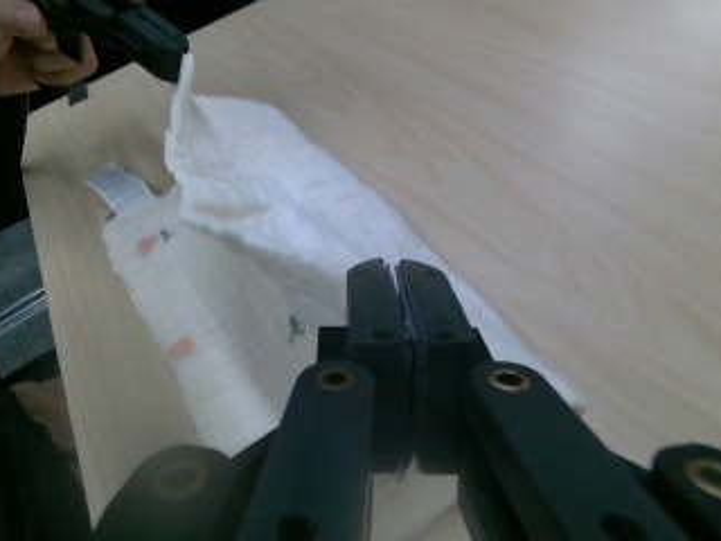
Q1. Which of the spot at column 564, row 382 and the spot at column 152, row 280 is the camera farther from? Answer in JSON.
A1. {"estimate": "spot at column 152, row 280"}

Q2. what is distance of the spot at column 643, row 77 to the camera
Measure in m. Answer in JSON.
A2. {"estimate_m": 0.321}

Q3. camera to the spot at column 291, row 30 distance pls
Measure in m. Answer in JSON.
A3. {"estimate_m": 0.497}

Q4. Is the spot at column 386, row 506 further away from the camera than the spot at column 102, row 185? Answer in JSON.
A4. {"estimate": false}

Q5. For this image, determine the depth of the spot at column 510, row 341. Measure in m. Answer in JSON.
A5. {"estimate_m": 0.221}

